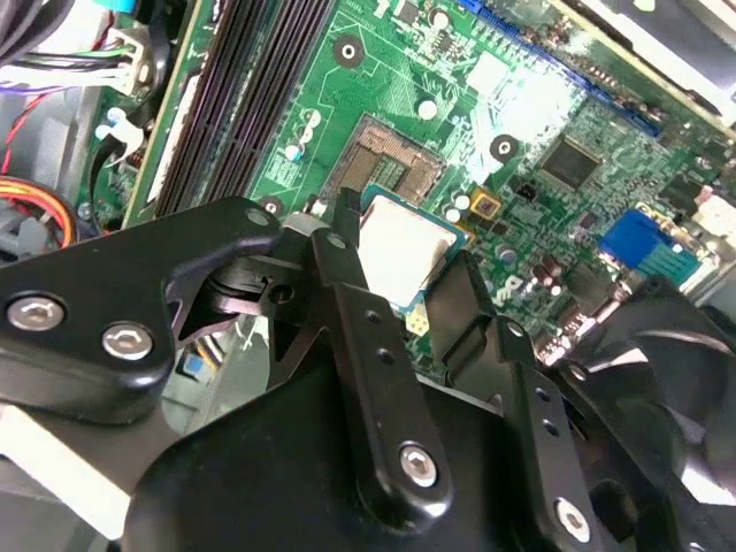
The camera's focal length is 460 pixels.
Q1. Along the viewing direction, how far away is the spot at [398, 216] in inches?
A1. 5.7 inches

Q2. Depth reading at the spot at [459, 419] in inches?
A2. 3.4 inches

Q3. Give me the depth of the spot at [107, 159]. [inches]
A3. 7.8 inches

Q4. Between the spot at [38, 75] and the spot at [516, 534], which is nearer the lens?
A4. The spot at [516, 534]

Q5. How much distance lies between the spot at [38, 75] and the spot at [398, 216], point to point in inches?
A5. 4.7 inches

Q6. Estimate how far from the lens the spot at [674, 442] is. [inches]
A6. 5.3 inches

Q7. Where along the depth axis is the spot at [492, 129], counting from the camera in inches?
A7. 7.5 inches

